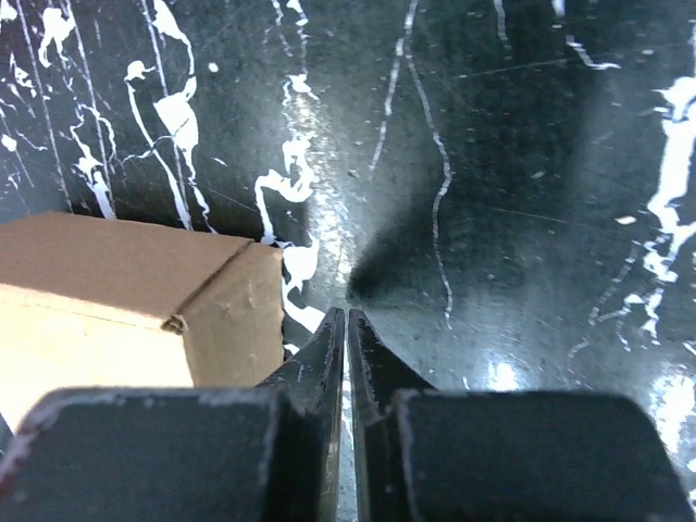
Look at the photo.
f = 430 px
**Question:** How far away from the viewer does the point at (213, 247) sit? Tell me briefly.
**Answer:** Somewhere near 14.5 centimeters.

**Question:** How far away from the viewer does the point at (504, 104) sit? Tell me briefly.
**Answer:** Somewhere near 11.3 centimeters.

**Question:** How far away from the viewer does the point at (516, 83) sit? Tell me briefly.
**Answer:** Somewhere near 11.0 centimeters.

